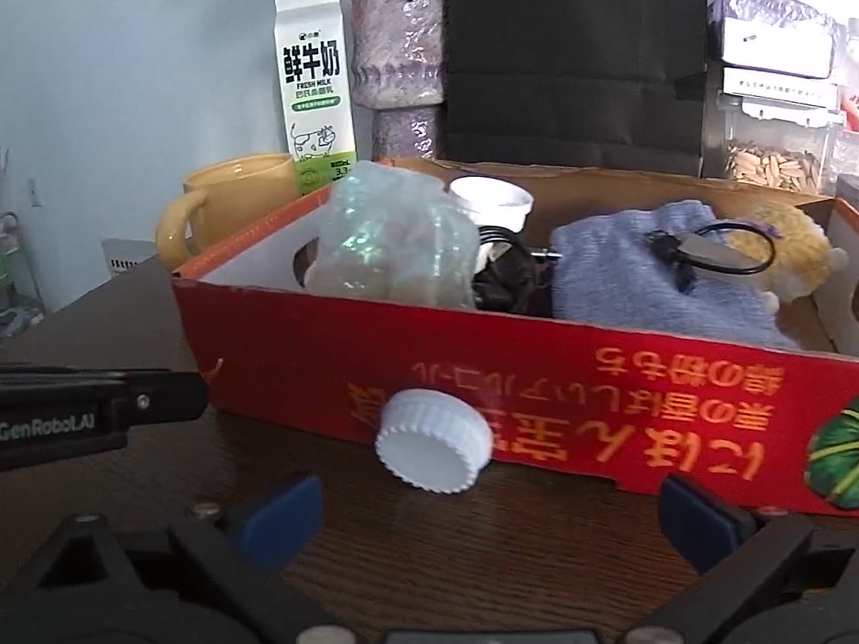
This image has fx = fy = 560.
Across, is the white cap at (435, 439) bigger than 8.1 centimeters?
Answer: no
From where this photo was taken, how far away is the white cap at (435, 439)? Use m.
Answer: approximately 0.183 meters
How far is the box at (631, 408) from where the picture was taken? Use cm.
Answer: approximately 17.8 centimeters
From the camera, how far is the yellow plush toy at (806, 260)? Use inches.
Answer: approximately 10.3 inches
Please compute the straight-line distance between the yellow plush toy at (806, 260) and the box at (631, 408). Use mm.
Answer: approximately 162 millimeters
